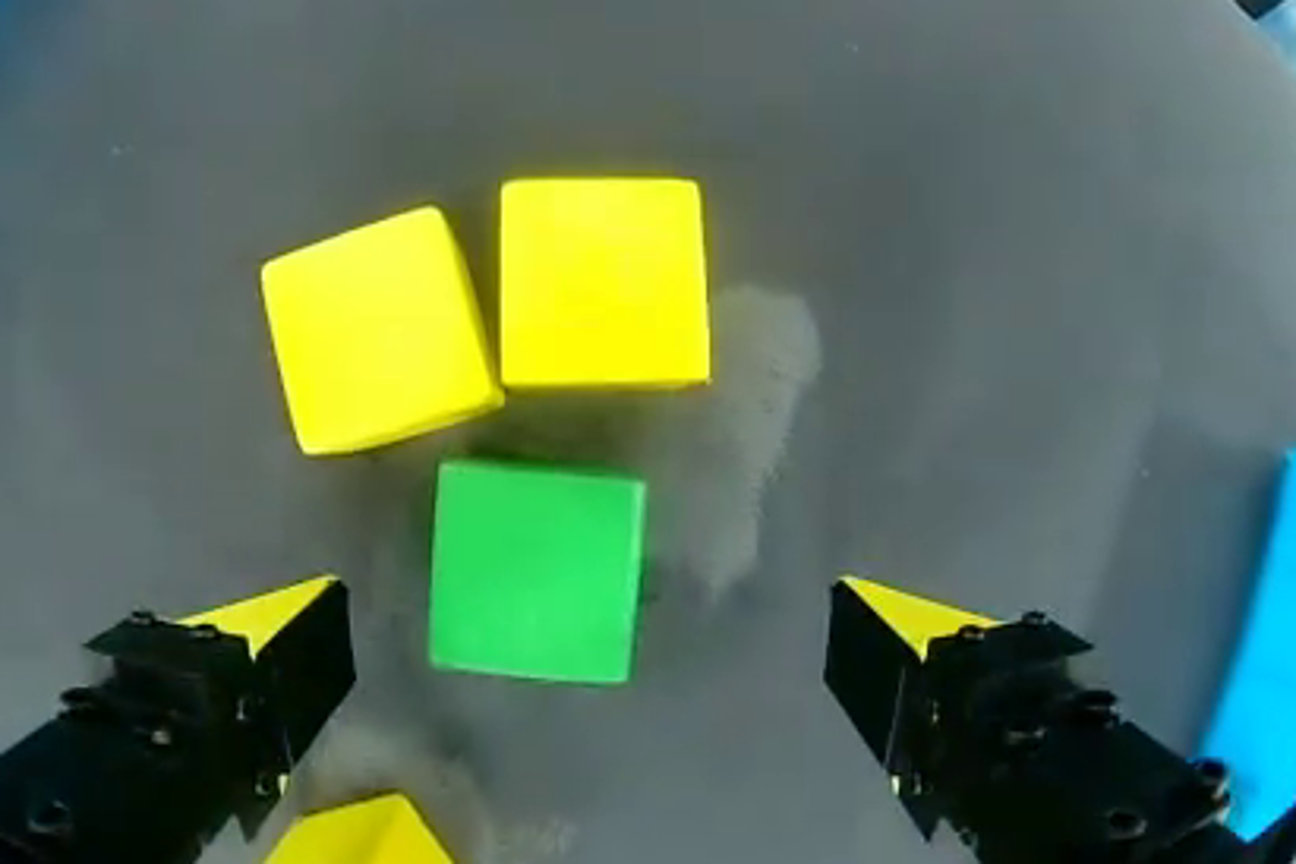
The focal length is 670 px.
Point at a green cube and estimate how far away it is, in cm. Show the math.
Position in the image: (537, 569)
Opposite edges: (429, 564), (640, 582)
Size in the image = √((640 − 429)² + (582 − 564)²) = 212 px
Real size ≈ 2.8 cm
Distance from the camera = focal length × real size ÷ size in the image = 670 × 2.8 ÷ 212 = 8.8 cm
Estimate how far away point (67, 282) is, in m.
0.111
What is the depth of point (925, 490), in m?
0.116
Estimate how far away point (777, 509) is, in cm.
11.5
